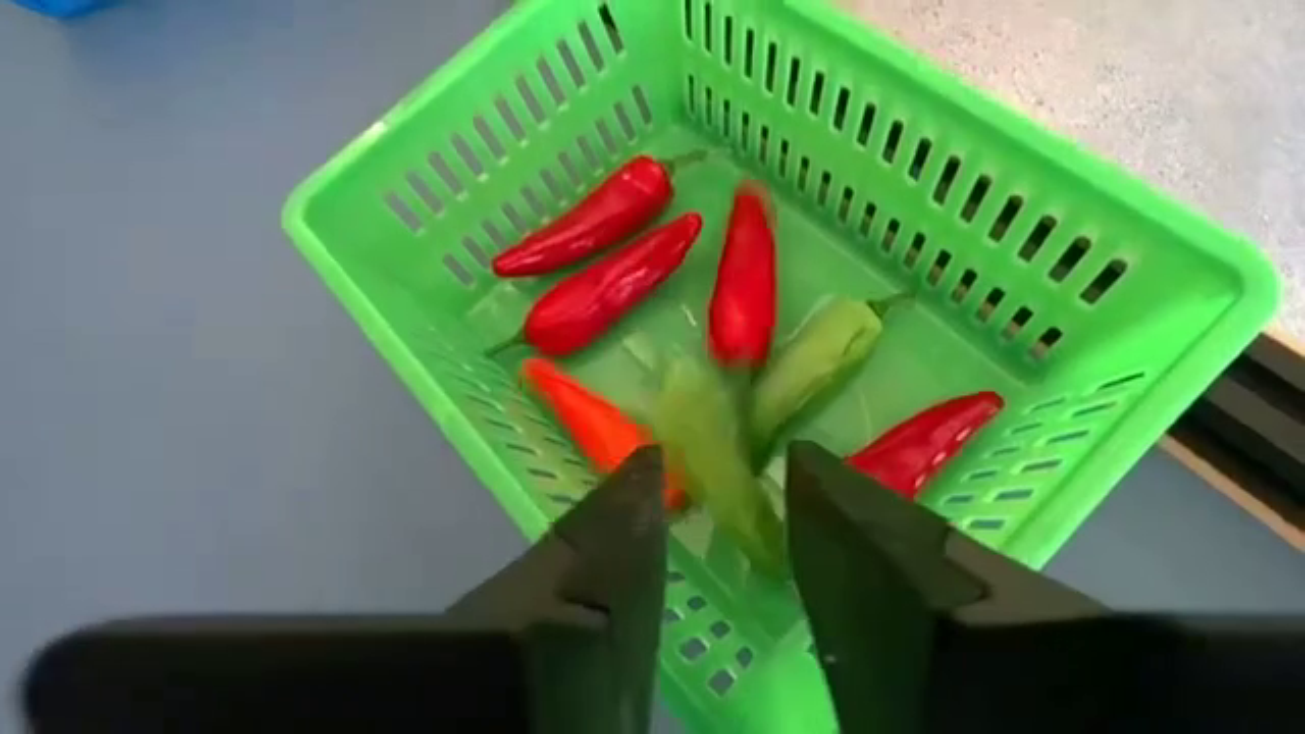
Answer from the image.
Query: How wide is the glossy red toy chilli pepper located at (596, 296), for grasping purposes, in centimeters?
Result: That'd be about 1.5 cm.
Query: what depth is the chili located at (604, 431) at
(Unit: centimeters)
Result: 15.9 cm from the camera.
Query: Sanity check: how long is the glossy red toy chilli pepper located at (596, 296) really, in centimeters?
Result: About 5.4 cm, I think.
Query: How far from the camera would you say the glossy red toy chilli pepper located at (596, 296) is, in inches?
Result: It's 6.8 in away.
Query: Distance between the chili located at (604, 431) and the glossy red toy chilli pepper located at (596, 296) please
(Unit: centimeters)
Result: The distance is about 3.6 cm.
